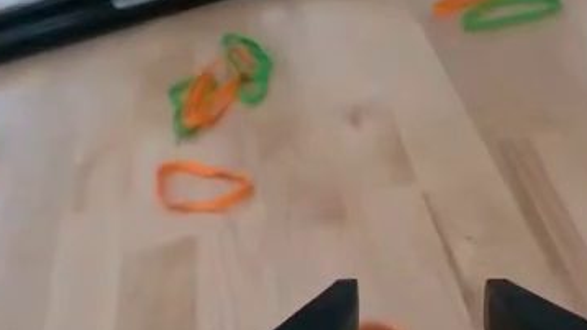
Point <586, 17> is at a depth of 375 millimeters.
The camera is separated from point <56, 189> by 408 millimeters.
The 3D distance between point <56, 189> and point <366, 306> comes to 254 millimeters.
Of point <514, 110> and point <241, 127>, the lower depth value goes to point <514, 110>.
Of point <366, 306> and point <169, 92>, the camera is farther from point <169, 92>.
